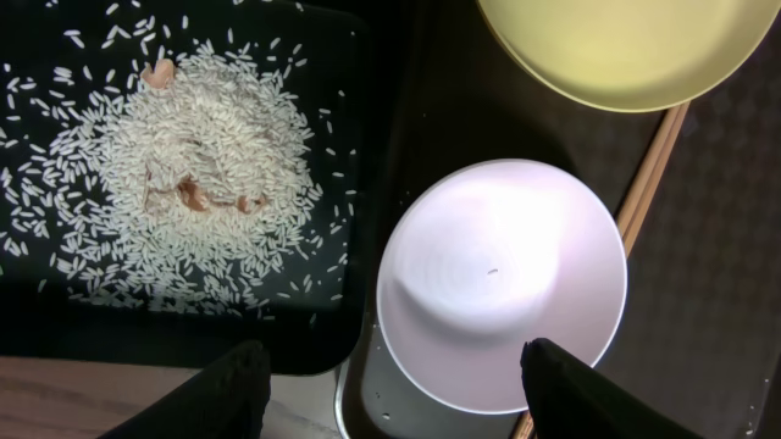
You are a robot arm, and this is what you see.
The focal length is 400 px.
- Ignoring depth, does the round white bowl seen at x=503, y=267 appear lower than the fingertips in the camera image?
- No.
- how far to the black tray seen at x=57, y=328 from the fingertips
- ~182 millimetres.
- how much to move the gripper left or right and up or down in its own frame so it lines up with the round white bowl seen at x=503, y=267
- Right by 63 millimetres, down by 51 millimetres.
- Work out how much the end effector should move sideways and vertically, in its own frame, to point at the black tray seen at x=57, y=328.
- Left by 158 millimetres, down by 55 millimetres.
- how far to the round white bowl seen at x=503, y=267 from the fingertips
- ~145 millimetres.
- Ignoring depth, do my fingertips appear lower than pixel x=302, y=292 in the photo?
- Yes.
